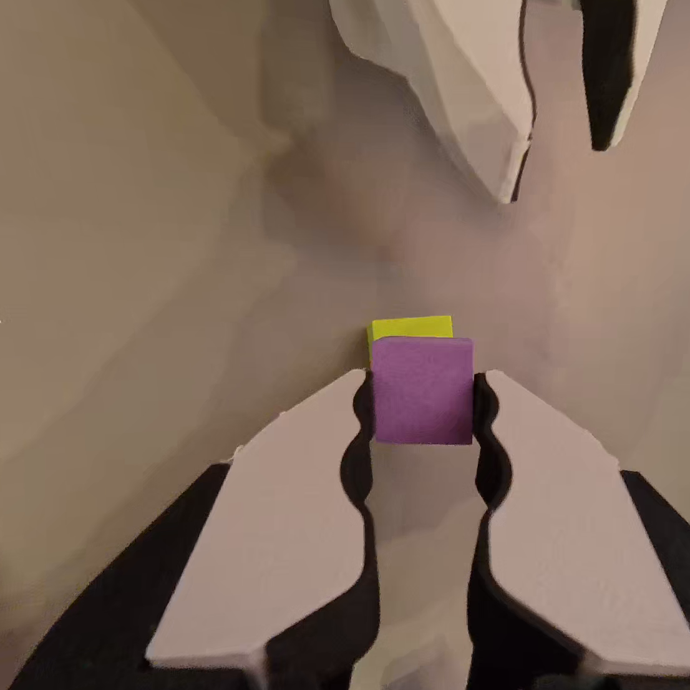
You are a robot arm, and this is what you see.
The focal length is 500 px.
(1) Compared with the spot at [241, 360], is the spot at [506, 123] closer to the camera? (Y/N)
Solution: Y.
(2) Quick check: how far is the spot at [506, 123] from the spot at [51, 173], in centimetres? Leave out the unit.
Solution: 13.9
(3) What's the camera's distance to the spot at [51, 173], in centimetres? Leave out the unit.
Solution: 18.0
(4) which one is more distant the spot at [632, 320] or the spot at [584, 614]
Solution: spot at [632, 320]
(5) Work out how far the spot at [594, 0] is from the camera's viewpoint. Measure in centimetres. Leave out the unit.
Solution: 12.7
(6) camera to the spot at [600, 42] distance pls
Measure in centimetres. Leave out the unit.
Solution: 12.9
(7) Length of the straight line joining the spot at [241, 360] and the spot at [584, 614], in centimetres? Leave out the unit.
Solution: 14.0
